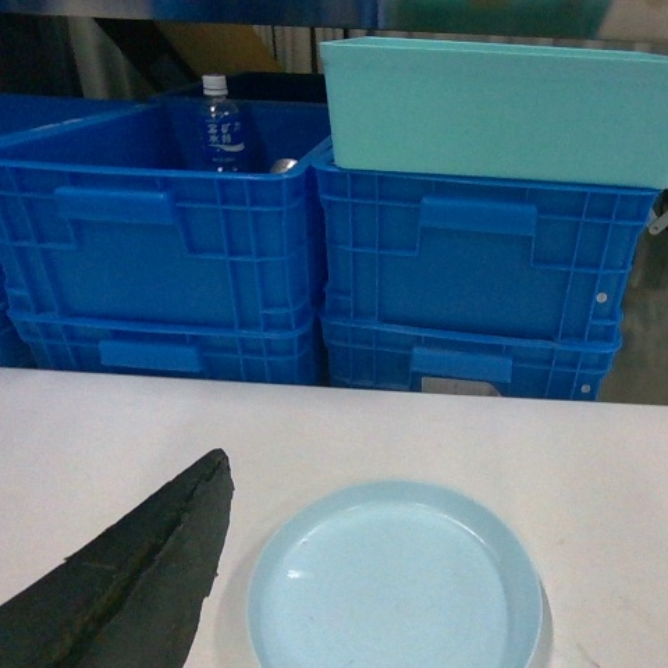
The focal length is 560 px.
How far does the hand need to go straight ahead to be even with the teal bin @ column 507, row 103 (centimeters)? Leave out the unit. 42.0
which way to nudge the arm for the teal bin @ column 507, row 103, left or right right
How much further along its pointing direction must the tool tip go to reach the level of the tray @ column 395, row 585 (centimeters)? Leave out the unit. 16.5
Relative to the gripper, how far over to the left or right is the tray @ column 395, row 585 (centimeters)? Leave out the unit. Use signs: + is left. 2.2
If I want the jaws centered on the tray @ column 395, row 585 vertically in the wrist view, how far up or down do I go (centimeters)? Leave out the unit. Use signs: + is up. -25.5
